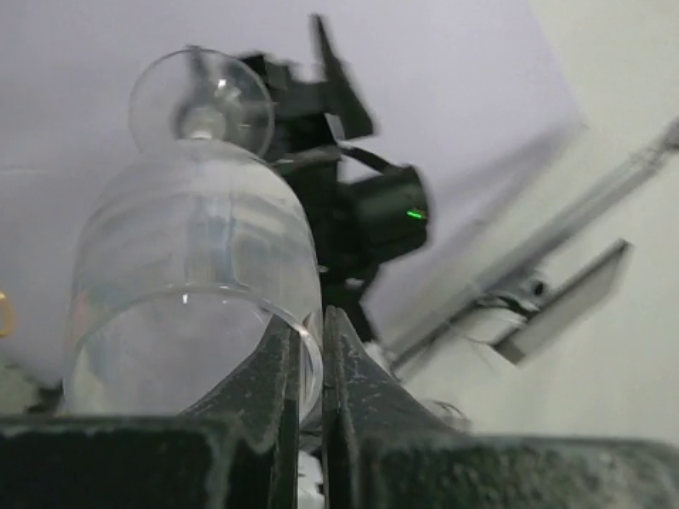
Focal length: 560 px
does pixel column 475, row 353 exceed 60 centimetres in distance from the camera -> yes
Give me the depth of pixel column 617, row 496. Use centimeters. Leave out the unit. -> 3.3
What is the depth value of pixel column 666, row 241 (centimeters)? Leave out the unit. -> 108.0
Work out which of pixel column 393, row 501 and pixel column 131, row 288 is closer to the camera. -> pixel column 393, row 501
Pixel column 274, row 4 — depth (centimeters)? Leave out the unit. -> 68.0
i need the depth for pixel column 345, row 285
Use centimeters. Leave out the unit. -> 44.4
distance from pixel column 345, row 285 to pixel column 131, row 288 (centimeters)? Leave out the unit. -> 33.1
